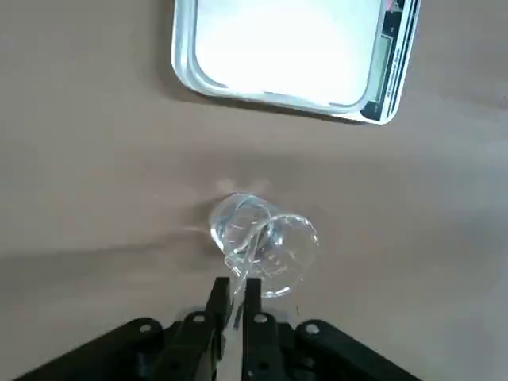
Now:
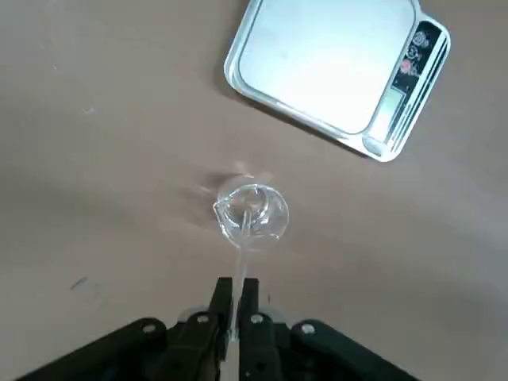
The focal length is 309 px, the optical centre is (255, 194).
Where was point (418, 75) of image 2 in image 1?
[401, 10]
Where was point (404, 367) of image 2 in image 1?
[434, 316]
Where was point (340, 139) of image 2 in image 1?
[336, 114]
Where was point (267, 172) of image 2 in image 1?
[259, 180]
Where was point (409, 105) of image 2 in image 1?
[398, 49]
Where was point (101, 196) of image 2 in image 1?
[57, 290]
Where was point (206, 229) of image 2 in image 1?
[209, 273]
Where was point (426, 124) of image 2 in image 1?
[411, 65]
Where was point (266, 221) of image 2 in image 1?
[279, 242]
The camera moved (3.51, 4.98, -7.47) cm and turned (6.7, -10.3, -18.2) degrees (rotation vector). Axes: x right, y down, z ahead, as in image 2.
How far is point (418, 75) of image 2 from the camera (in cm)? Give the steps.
In image 1: (401, 10)
Lens distortion: small
Corrected for the turn = (401, 10) rotated by (-6.7, 10.3, 18.2) degrees = (515, 102)
Disparity in x = 515 - 418 = 97 px
Pixels from centre = 515 - 255 = 260 px
Depth = (focal length * move right - pixels from centre * move ahead) / disparity = (309 * 3.51 - 260 * (-7.47)) / 97 = (1084.59 - (-1942.2)) / 97 = 3026.79 / 97 = 31.2 cm
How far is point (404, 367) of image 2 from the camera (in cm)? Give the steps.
In image 1: (434, 316)
Lens distortion: small
Corrected for the turn = (434, 316) rotated by (-6.7, 10.3, 18.2) degrees = (468, 450)
Disparity in y = 450 - 367 = 83 px
Pixels from centre = 450 - 194 = 256 px
Depth = (focal length * move down - pixels from centre * move ahead) / disparity = (309 * 4.98 - 256 * (-7.47)) / 83 = (1538.82 - (-1912.32)) / 83 = 3451.14 / 83 = 41.6 cm
